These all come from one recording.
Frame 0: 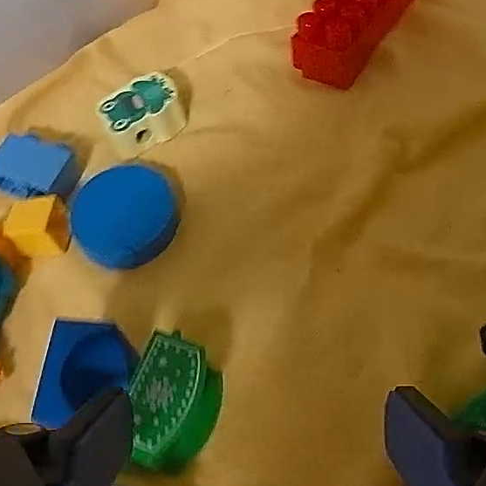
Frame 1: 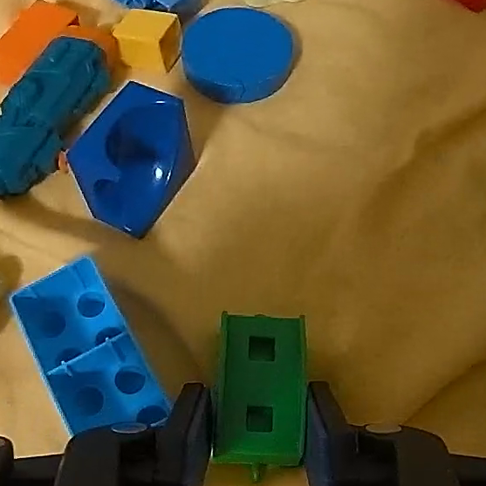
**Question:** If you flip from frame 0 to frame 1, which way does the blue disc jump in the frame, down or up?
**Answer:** up

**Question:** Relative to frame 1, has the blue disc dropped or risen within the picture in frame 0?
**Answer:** dropped

